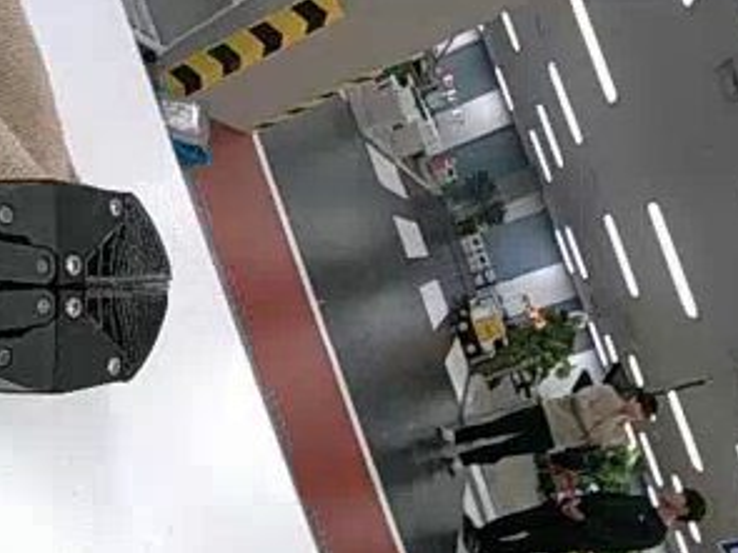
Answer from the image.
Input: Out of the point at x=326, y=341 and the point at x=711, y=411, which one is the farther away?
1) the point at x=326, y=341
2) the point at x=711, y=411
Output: 2
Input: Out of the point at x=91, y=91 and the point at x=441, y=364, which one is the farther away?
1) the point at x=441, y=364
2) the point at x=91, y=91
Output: 1
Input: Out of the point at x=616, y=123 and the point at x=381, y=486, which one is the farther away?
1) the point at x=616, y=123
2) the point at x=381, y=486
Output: 1
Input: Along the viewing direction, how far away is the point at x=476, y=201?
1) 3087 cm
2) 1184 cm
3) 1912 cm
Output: 2
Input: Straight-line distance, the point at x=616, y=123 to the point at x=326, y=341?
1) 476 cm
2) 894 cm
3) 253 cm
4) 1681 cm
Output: 1
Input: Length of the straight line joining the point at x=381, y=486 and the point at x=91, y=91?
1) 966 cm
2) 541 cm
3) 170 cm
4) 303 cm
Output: 4
